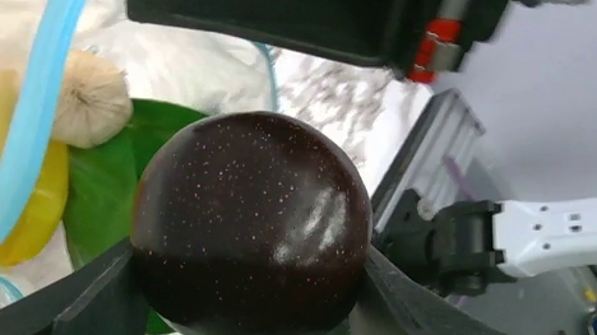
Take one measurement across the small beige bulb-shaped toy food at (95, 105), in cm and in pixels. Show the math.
True size: about 4.2 cm
Opposite edges: (86, 148), (105, 59)
Size in the image = sqrt((105 - 86)^2 + (148 - 59)^2) = 91 px
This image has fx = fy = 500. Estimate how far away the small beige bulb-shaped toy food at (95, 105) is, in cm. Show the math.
Distance = focal length * true size / size in the image = 500 * 4.2 / 91 = 23.1 cm
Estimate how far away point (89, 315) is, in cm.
9.1
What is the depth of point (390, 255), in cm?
56.2
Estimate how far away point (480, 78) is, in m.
0.717
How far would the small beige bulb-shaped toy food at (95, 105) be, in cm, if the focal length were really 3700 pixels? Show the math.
Distance = focal length * true size / size in the image = 3700 * 4.2 / 91 = 170.8 cm
